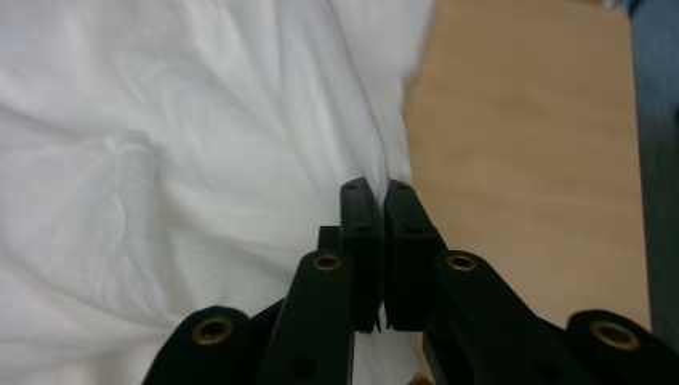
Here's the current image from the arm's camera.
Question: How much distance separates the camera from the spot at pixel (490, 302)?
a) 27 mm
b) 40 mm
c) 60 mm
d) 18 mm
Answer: c

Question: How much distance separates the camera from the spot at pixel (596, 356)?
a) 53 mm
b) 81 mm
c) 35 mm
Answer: a

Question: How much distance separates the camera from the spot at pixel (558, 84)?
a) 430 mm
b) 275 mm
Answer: b

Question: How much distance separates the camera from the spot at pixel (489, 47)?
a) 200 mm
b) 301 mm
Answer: b

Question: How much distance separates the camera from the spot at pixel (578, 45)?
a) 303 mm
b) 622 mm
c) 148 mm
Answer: a

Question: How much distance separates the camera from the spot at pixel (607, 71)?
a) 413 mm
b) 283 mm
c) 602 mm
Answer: b

